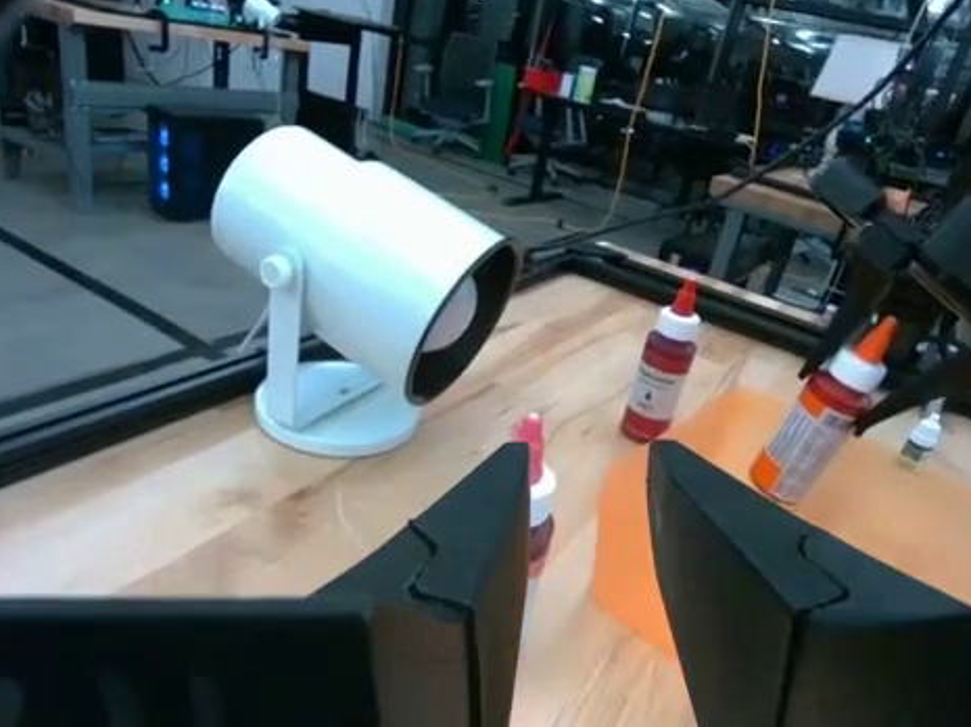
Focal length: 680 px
To center on the orange bottle @ 842,385, the arm must translate right.
Moving straight along its axis, the tool tip reaches the level of the orange bottle @ 842,385 after 241 millimeters.
